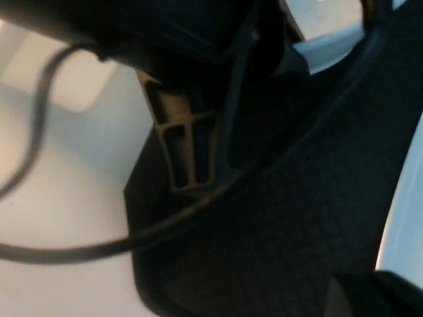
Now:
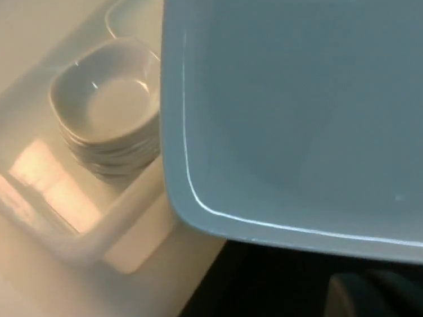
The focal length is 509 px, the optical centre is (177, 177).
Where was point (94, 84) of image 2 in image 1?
out of view
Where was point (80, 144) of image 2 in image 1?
out of view
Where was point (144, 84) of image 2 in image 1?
out of view
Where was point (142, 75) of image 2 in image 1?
out of view
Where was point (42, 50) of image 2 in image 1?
out of view
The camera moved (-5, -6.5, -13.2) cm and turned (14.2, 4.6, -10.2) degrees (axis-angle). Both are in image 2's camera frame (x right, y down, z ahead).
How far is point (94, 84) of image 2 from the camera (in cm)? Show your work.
Match in image 1: out of view, so can't triangulate
Estimated depth ≈ 56.8 cm
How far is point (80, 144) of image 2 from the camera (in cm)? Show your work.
Match in image 1: out of view, so can't triangulate
Estimated depth ≈ 51.2 cm
